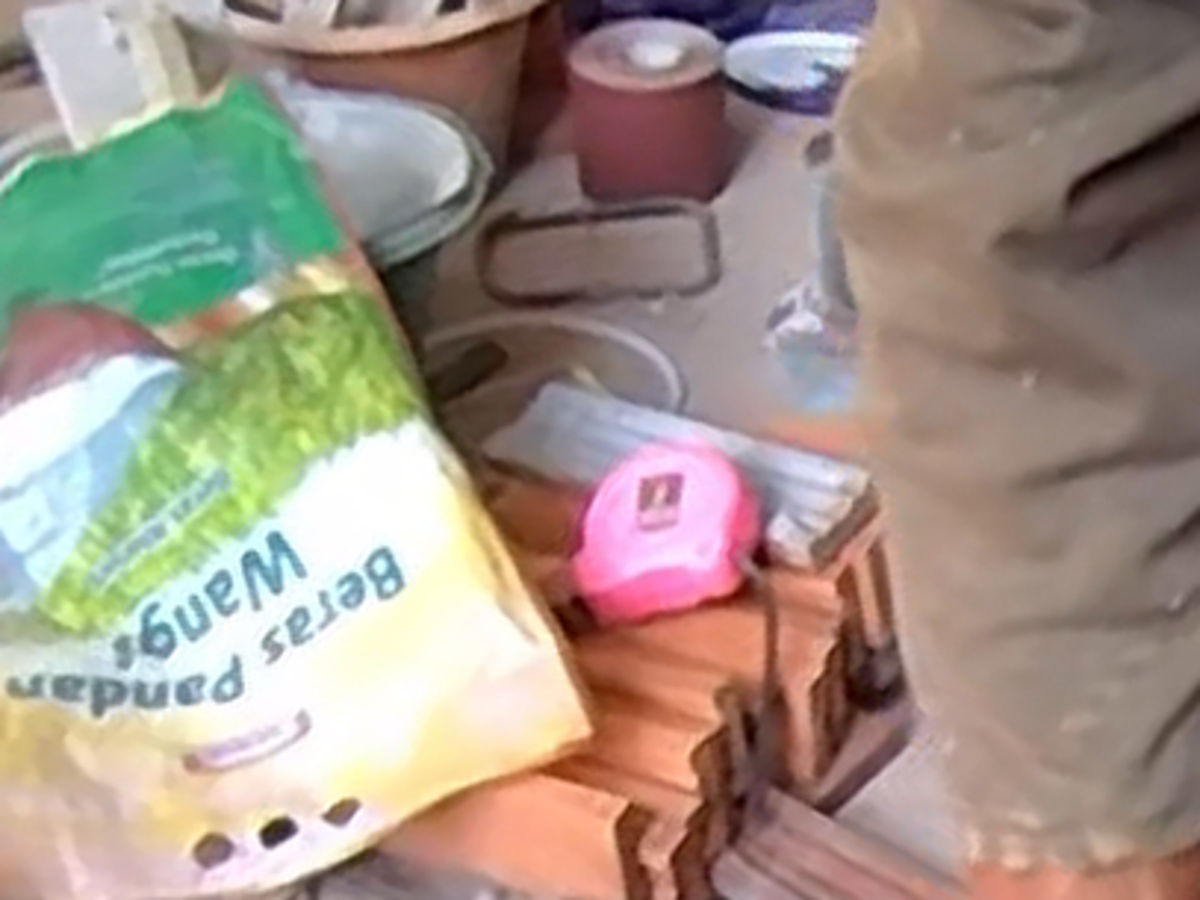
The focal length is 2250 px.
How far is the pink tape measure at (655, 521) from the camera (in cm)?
111.8
